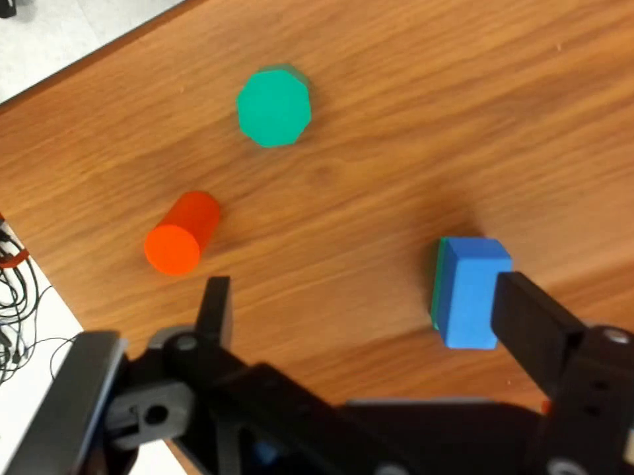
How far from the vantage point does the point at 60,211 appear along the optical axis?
31.7 centimetres

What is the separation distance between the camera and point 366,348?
1.152 feet

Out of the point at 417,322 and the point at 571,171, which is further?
the point at 417,322

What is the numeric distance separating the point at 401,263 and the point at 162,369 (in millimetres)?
233

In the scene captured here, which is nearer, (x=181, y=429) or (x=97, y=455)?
(x=97, y=455)

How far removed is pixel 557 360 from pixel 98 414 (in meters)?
0.113

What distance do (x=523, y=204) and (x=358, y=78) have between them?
12.6cm

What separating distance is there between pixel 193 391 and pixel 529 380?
1.031 ft

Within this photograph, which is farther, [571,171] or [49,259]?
[49,259]

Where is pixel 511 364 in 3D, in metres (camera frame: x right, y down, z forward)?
(0.135, 0.089, 0.350)

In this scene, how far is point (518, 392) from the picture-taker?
360 mm

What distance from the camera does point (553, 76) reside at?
275 millimetres

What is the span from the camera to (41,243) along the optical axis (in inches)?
12.91

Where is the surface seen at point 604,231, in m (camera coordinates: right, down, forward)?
(0.174, -0.004, 0.309)

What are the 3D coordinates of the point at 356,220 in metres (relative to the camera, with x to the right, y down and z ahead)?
(0.025, -0.011, 0.312)

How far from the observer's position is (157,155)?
30.0cm

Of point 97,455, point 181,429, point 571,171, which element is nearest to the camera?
point 97,455

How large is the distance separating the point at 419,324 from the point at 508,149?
0.129 meters

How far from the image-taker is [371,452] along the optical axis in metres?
0.073

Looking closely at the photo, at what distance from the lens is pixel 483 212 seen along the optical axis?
307 mm

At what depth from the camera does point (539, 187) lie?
0.299 m

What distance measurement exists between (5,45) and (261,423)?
1.187 m

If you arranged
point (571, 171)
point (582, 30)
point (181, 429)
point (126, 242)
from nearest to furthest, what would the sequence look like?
point (181, 429), point (582, 30), point (571, 171), point (126, 242)
